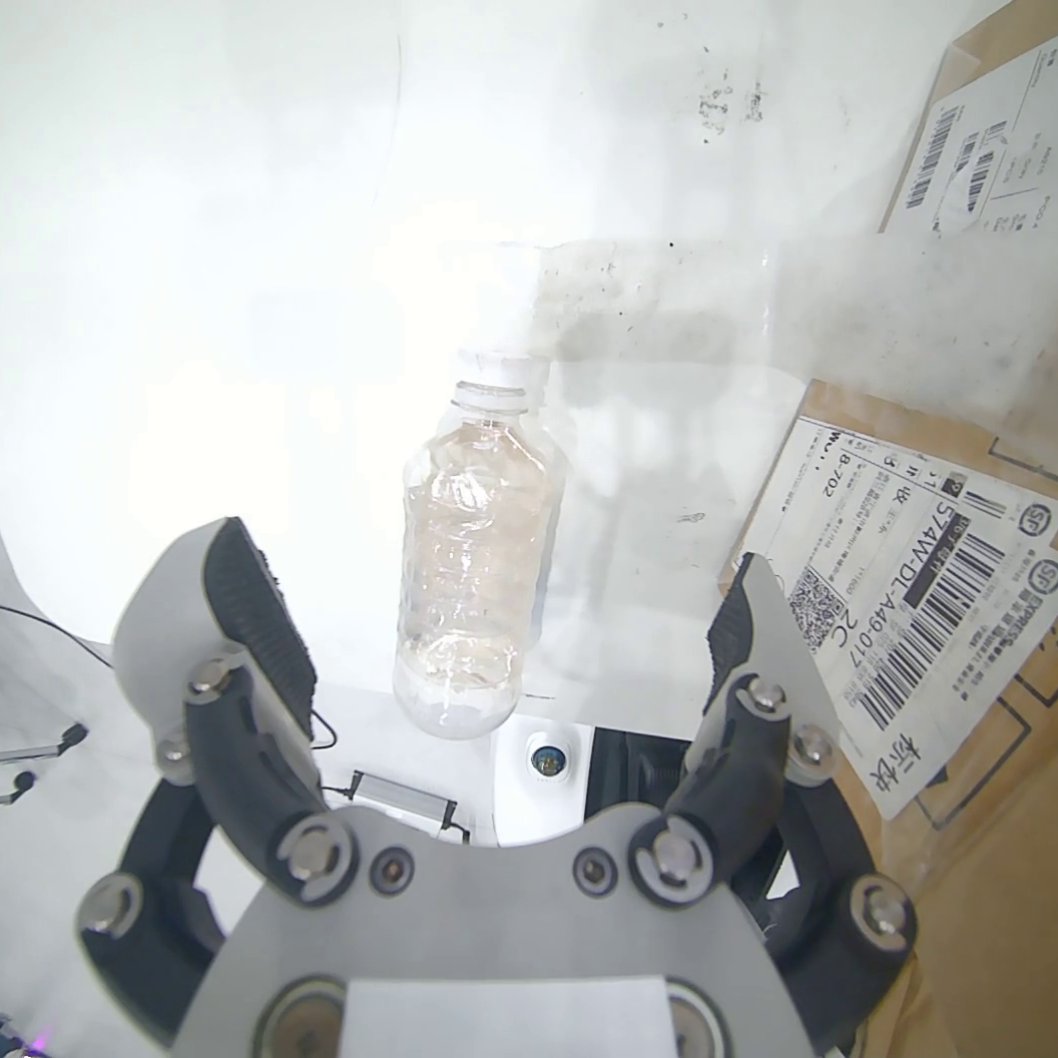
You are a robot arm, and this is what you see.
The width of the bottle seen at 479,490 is 0.062 metres.
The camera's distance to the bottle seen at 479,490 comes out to 0.197 metres.
